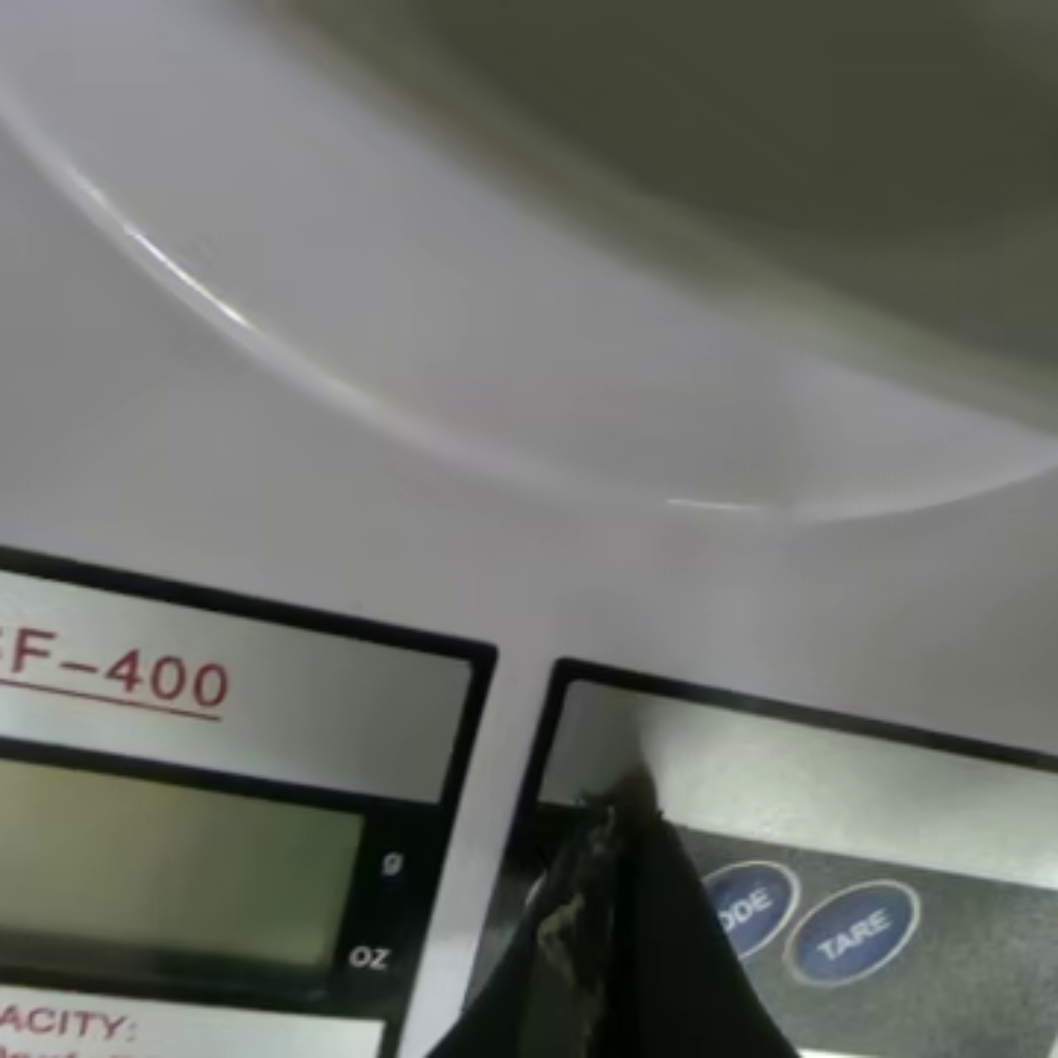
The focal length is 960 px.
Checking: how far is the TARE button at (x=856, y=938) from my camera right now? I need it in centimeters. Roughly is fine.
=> Around 10 centimeters.
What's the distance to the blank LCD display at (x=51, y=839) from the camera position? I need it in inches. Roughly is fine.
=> It's 3 inches away.
